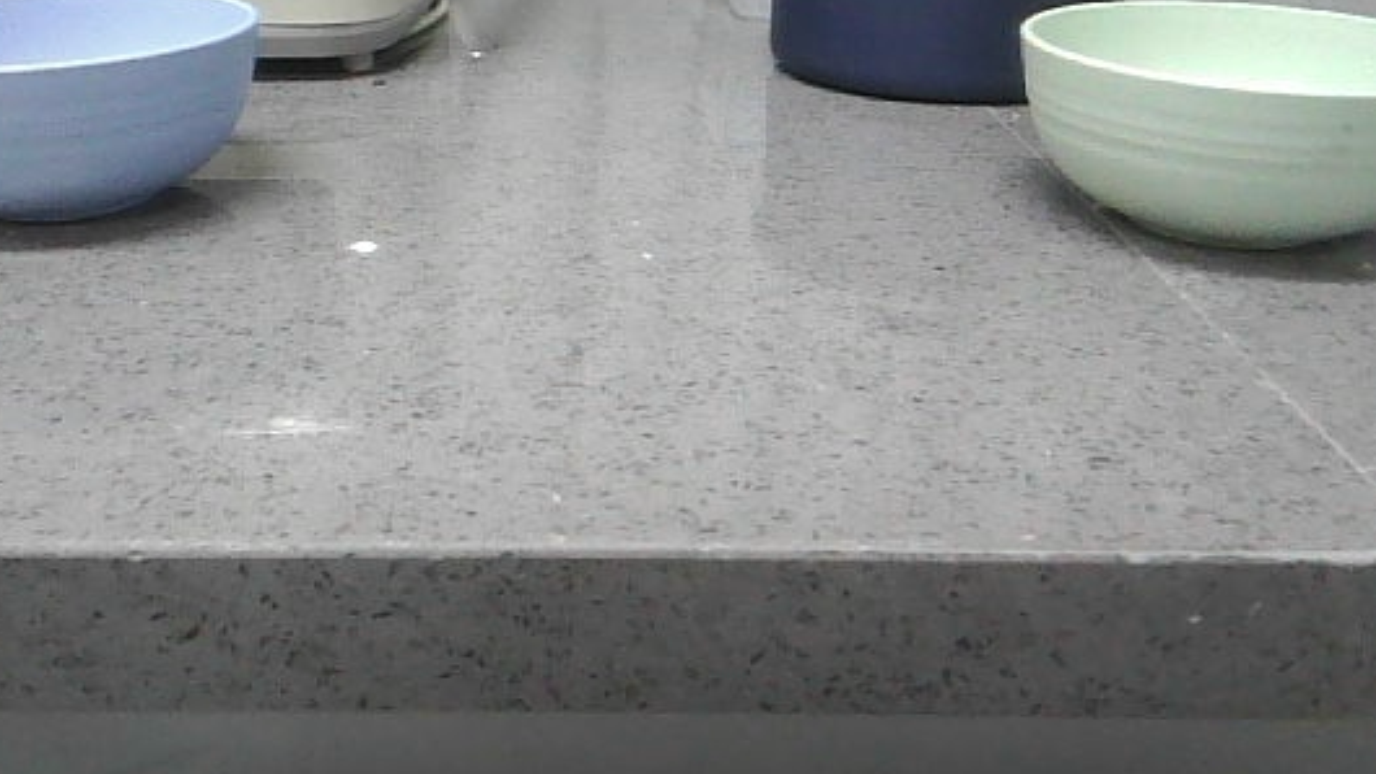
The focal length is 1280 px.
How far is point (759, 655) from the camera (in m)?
0.25
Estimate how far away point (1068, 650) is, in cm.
25.2
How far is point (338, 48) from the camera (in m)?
0.58
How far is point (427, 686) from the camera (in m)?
0.26
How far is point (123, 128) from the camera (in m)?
0.38
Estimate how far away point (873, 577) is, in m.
0.24
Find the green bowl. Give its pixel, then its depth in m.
(1247, 125), 0.341 m
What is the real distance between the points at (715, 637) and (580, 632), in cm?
2.7
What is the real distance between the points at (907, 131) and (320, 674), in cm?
37.8
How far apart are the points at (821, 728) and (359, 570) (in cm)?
11.1
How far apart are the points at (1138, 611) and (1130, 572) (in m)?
0.009
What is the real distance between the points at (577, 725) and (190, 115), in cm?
22.5
